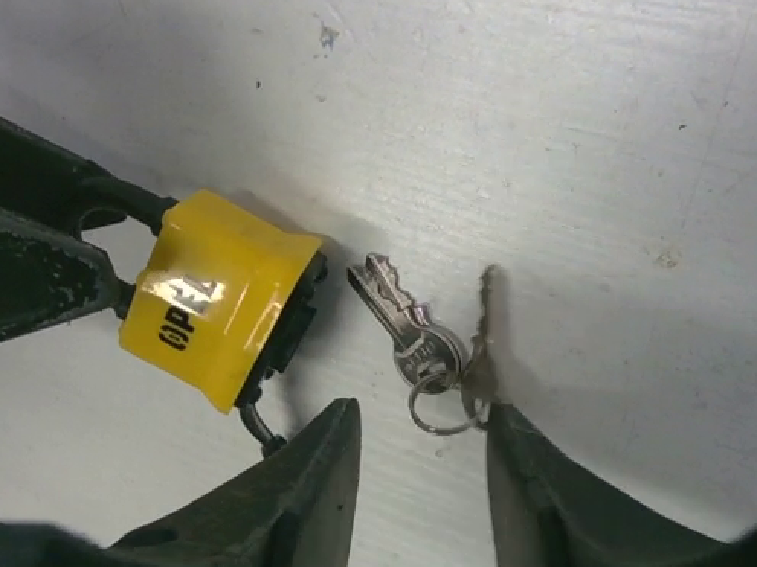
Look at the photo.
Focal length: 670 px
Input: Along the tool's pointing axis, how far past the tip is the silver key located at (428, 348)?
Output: Roughly 2.7cm ahead of the tips.
